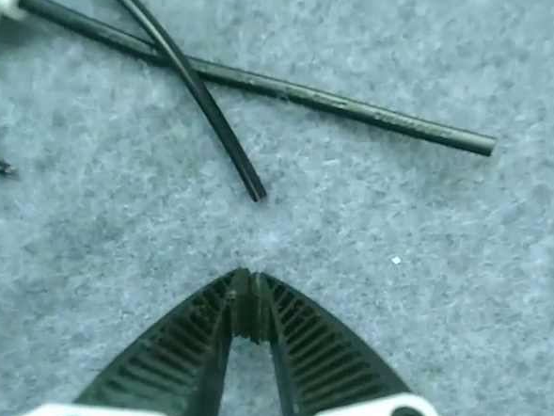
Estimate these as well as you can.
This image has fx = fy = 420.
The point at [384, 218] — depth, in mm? 120
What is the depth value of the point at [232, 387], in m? 0.126
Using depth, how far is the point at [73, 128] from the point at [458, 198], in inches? 4.4
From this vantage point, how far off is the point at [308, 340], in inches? 3.7
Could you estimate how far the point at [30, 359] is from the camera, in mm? 129
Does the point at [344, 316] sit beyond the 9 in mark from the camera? No
